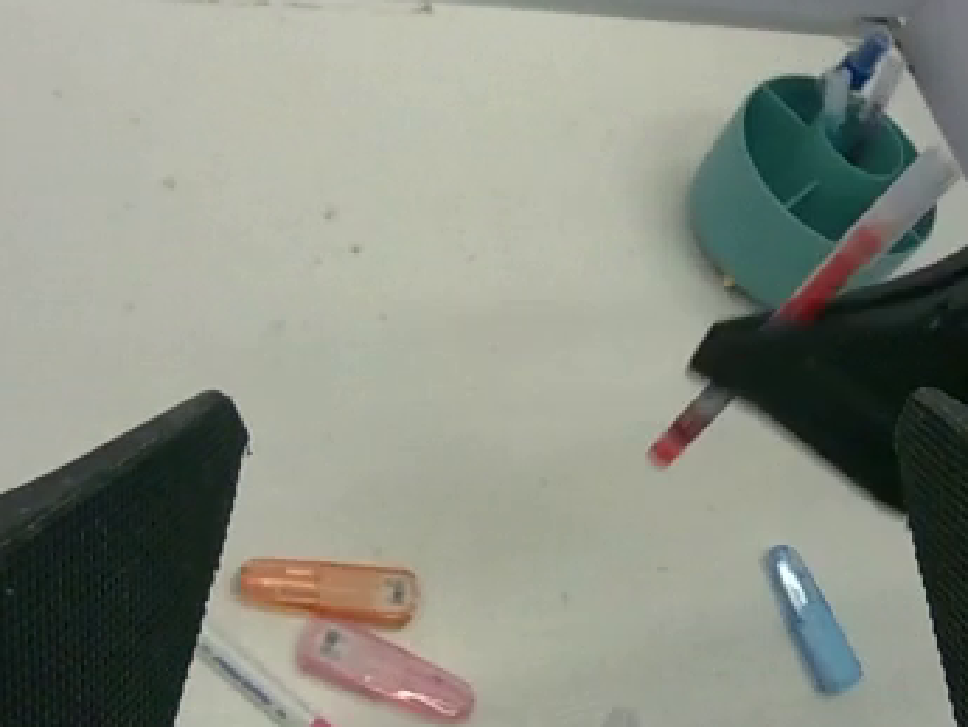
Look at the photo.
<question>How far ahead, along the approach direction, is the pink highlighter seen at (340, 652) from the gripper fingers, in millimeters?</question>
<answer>133 millimeters.</answer>
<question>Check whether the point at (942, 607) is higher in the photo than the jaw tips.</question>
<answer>No.</answer>
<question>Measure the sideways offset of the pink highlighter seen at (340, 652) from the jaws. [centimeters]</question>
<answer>Left: 11.9 centimeters.</answer>
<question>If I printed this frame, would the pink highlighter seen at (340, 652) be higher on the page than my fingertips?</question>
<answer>No.</answer>
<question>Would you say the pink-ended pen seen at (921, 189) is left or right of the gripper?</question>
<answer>Right.</answer>
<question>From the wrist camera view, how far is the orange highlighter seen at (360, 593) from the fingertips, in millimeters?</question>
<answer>408 millimeters.</answer>
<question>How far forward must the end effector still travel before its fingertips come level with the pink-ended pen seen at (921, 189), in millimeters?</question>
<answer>171 millimeters.</answer>
